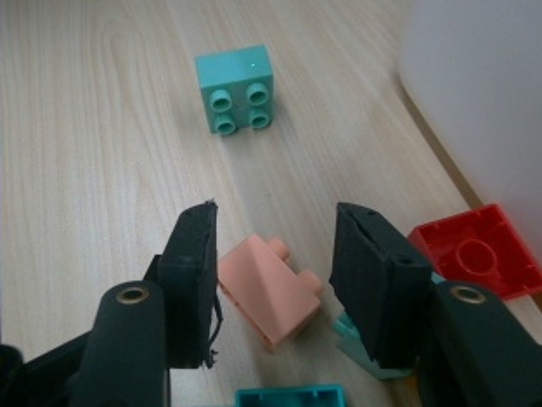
To grasp the salmon brick near (267,290), the gripper must open about 0.021 metres.
At its longest, the salmon brick near (267,290) measures roughly 0.032 metres.
Between the teal brick near (236,85) and the red brick near (478,251), the one lying at greater depth is the teal brick.
Measured across, the teal brick near (236,85) comes to 0.030 metres.
